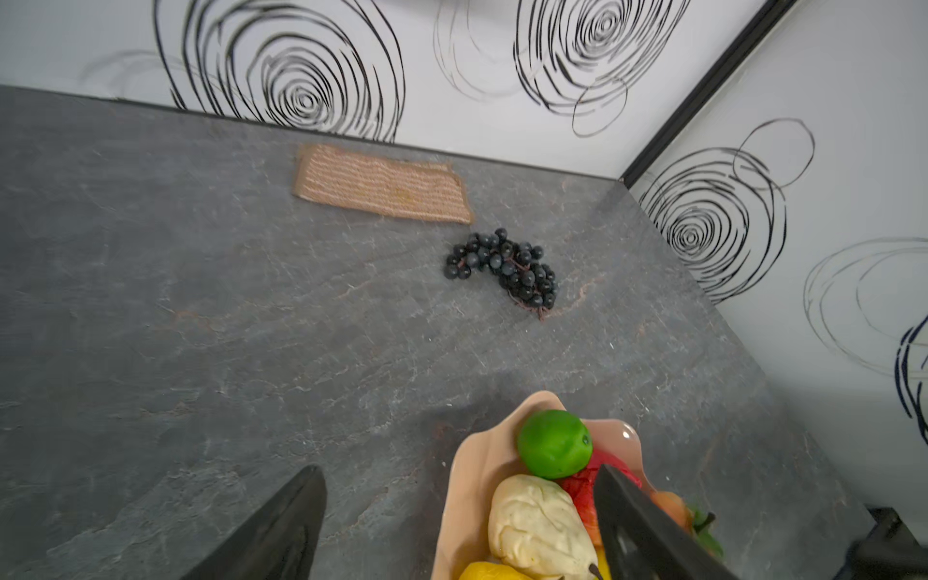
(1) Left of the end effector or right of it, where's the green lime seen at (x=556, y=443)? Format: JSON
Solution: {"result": "right"}
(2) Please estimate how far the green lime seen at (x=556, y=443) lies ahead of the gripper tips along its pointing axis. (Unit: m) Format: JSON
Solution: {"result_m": 0.117}
